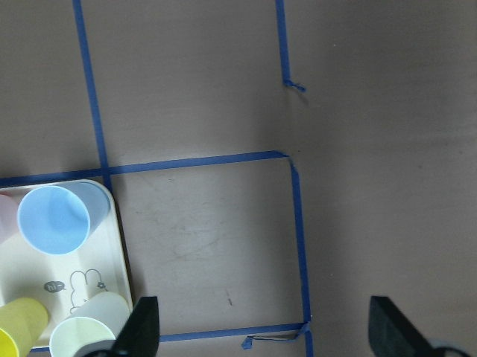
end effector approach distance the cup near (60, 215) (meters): 0.266
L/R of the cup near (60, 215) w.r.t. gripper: left
